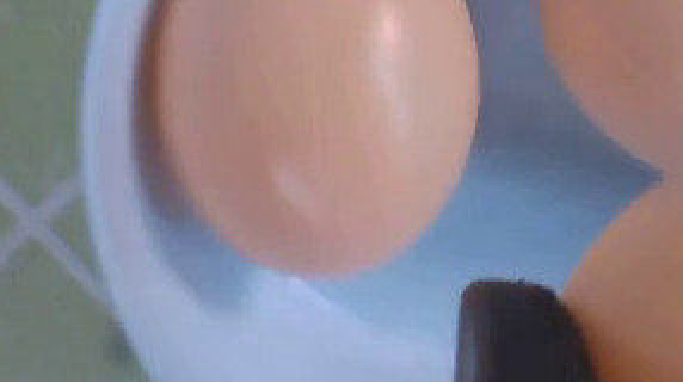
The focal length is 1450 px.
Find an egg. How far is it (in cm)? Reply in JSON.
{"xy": [316, 53], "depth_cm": 17.5}
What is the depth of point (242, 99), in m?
0.18
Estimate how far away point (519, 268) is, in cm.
22.5
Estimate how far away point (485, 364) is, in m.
0.10
